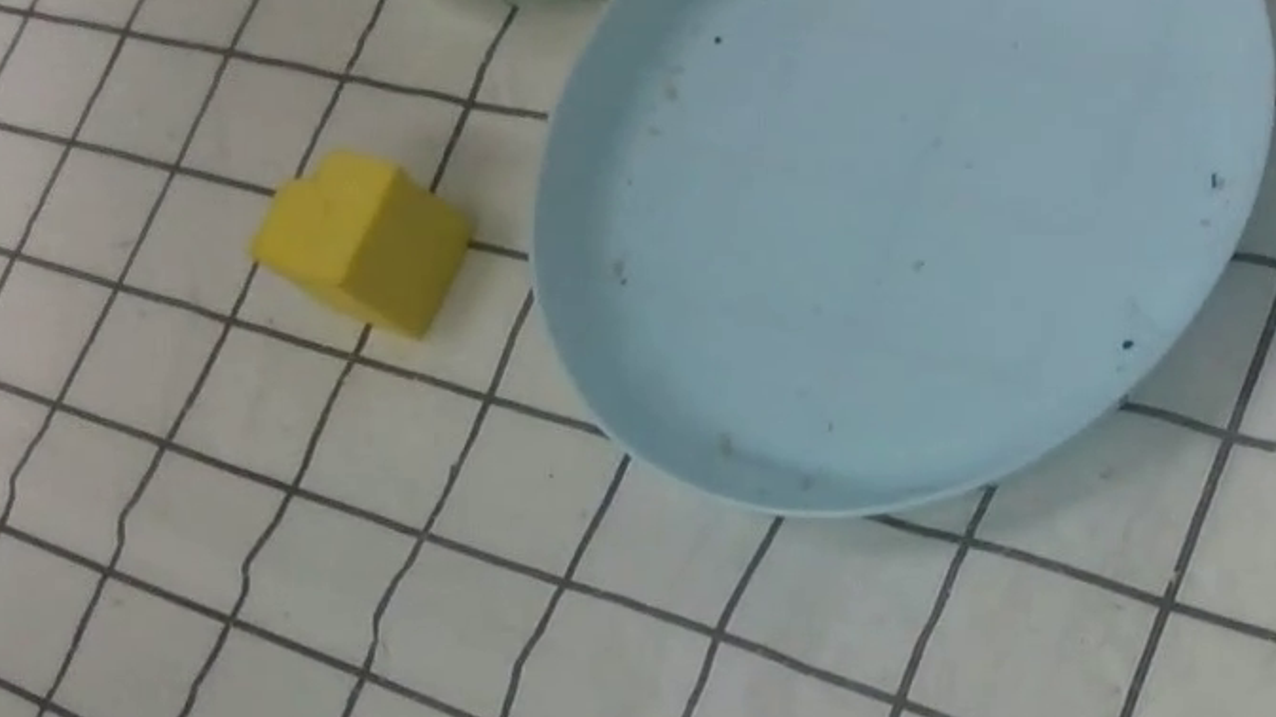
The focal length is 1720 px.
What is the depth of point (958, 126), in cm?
42.4
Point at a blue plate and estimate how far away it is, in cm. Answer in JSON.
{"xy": [916, 114], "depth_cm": 42.9}
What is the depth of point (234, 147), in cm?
52.3
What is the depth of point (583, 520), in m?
0.43
